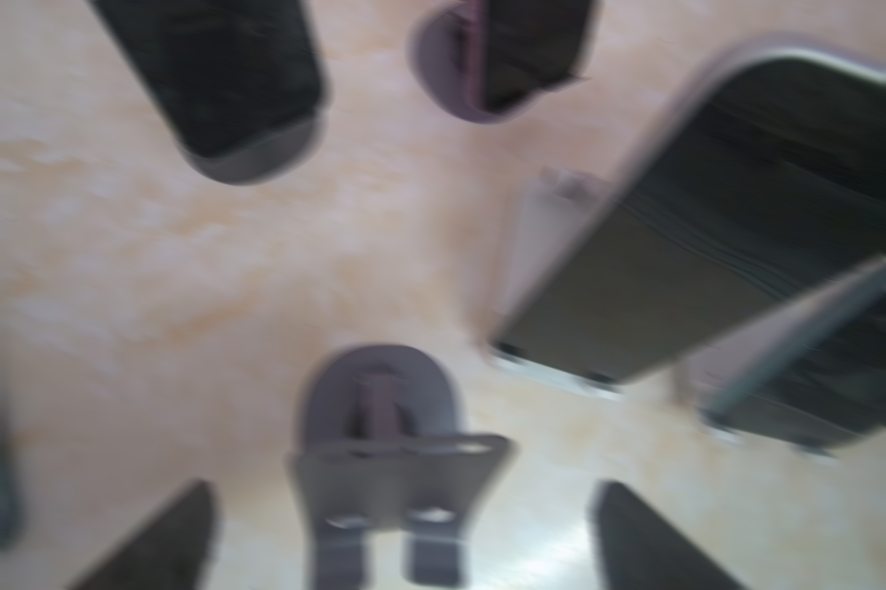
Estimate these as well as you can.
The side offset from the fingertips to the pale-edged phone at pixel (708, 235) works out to 88 millimetres right.
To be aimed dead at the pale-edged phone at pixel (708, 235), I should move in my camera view up.
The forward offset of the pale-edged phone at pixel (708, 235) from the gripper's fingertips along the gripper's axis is 42 millimetres.
